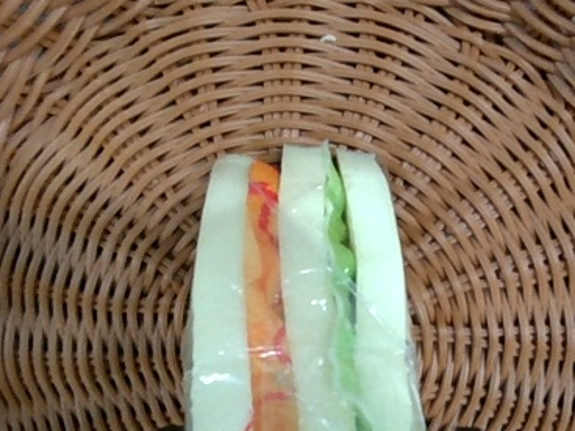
Is it the case that the sandwich at (307,374) is closer to the camera than the point at (210,158)? Reply YES or NO.
YES
